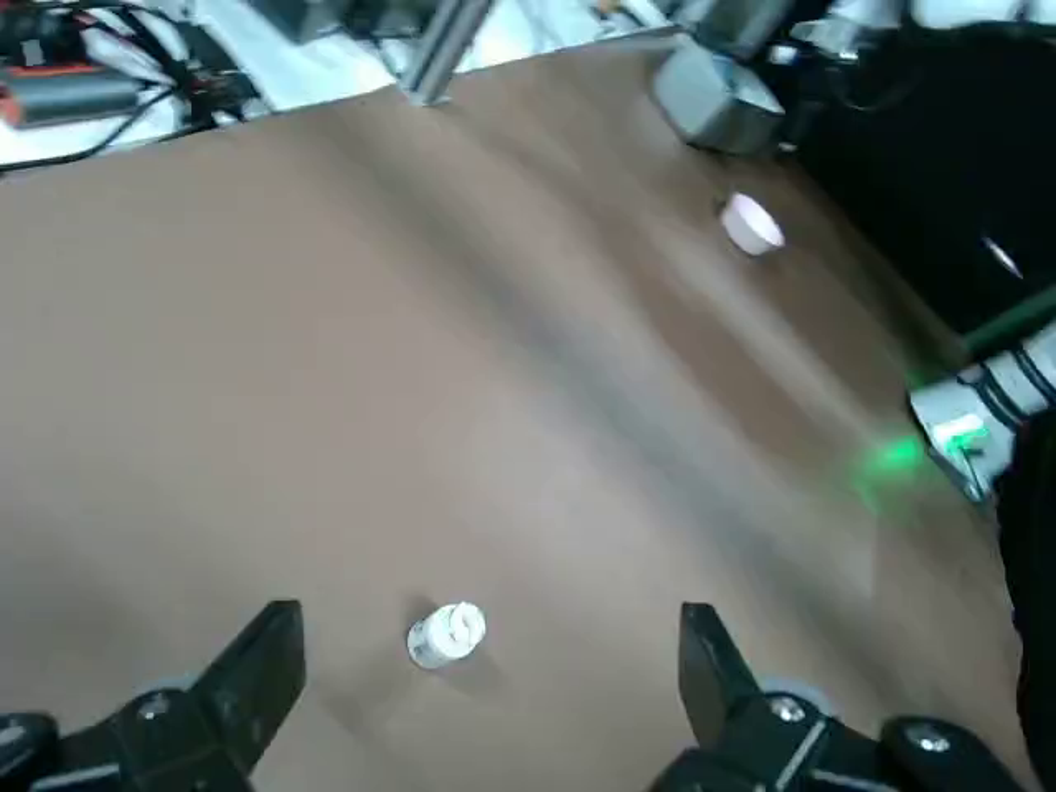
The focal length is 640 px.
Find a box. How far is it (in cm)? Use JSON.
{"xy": [715, 103], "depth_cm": 117.8}
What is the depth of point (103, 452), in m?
0.387
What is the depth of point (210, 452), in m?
0.424
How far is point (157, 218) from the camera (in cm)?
48.4
